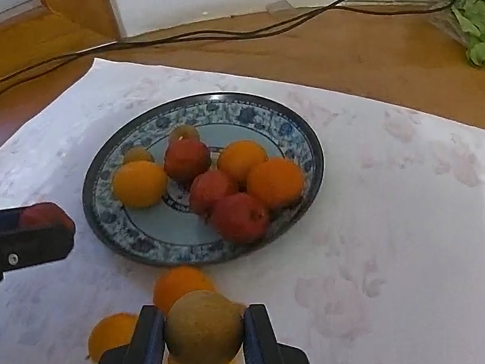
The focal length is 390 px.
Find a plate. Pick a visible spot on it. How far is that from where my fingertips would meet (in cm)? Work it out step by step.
Where the fingertips would meet: pixel (207, 324), depth ~ 12.9 cm
Plate: pixel (165, 234), depth ~ 25.6 cm
Forward = object depth - fingertip depth = 25.6 - 12.9 = 12.7 cm
Right of the fingertips ~ -2.7 cm
Down from the fingertips ~ -2.6 cm
Total distance = sqrt(forward**2 + right**2 + down**2) = sqrt(12.7**2 + (-2.7)**2 + (-2.6)**2) = 13.2 cm
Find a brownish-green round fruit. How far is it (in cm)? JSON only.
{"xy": [203, 332], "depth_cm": 11.1}
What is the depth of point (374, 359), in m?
0.182
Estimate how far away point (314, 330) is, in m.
0.201
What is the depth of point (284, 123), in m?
0.294
